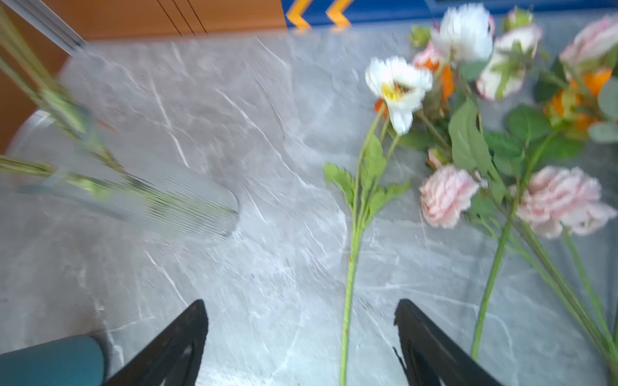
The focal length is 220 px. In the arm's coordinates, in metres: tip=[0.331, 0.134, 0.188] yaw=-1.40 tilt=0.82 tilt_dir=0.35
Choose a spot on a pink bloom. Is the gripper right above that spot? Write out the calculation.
Pink bloom: at (449, 189)
Where the gripper would land: (328, 281)
Gap right in the picture ≈ 0.135 m
Gap up in the picture ≈ 0.088 m
Picture right, in the arm's axes = (cos(yaw), sin(yaw)) = (cos(-1.40), sin(-1.40)) = (0.170, -0.985)
Picture up, in the arm's axes = (-sin(yaw), cos(yaw)) = (0.985, 0.170)
Move = gap right · picture right + gap up · picture up = 0.135 · (0.170, -0.985) + 0.088 · (0.985, 0.170) = (0.110, -0.118) m
Target = tip + move = (0.331, 0.134) + (0.110, -0.118) = (0.441, 0.016) m
Distance to move = √(0.110² + (-0.118)²) = 0.161 m
Lined up (within 0.02 m)? 0.161 ≥ 0.02, so no
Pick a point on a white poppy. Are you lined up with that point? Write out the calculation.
White poppy: at (397, 82)
Where the gripper would land: (328, 281)
Gap right in the picture ≈ 0.091 m
Gap up in the picture ≈ 0.194 m
Picture right, in the arm's axes = (cos(yaw), sin(yaw)) = (cos(-1.40), sin(-1.40)) = (0.170, -0.985)
Picture up, in the arm's axes = (-sin(yaw), cos(yaw)) = (0.985, 0.170)
Move = gap right · picture right + gap up · picture up = 0.091 · (0.170, -0.985) + 0.194 · (0.985, 0.170) = (0.207, -0.057) m
Target = tip + move = (0.331, 0.134) + (0.207, -0.057) = (0.538, 0.077) m
Distance to move = √(0.207² + (-0.057)²) = 0.215 m
Lined up (within 0.02 m)? 0.215 ≥ 0.02, so no
